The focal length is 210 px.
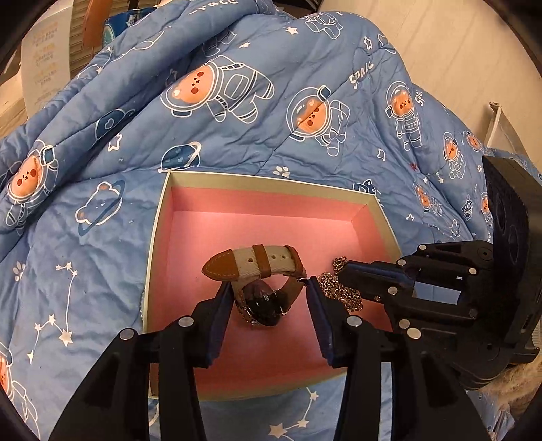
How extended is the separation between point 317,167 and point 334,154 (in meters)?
0.032

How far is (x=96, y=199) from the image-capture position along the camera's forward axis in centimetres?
14.9

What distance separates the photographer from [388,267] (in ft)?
0.449

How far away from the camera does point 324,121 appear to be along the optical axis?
0.786 feet

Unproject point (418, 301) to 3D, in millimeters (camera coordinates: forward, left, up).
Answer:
(101, -93, -46)

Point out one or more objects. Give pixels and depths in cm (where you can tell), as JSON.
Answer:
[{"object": "blanket", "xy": [237, 119], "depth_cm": 19.7}, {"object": "chain", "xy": [342, 292]}, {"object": "watch", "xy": [259, 282]}, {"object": "box", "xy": [159, 221], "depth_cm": 12.0}]

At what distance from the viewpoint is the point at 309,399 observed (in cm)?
11.6

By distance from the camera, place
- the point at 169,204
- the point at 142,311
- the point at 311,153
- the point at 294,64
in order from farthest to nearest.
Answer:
1. the point at 311,153
2. the point at 294,64
3. the point at 169,204
4. the point at 142,311

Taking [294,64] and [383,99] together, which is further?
[383,99]

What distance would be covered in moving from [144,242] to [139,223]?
0.020 meters

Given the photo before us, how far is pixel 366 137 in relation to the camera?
0.291m

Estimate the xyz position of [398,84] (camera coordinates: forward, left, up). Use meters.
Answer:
(0.238, -0.216, 0.244)

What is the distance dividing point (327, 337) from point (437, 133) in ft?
1.560

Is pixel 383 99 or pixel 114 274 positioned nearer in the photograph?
pixel 114 274

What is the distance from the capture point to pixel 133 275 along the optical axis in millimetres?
134

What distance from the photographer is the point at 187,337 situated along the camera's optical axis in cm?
6.9

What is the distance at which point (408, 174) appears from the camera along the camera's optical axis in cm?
34.0

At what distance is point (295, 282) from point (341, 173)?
217 mm
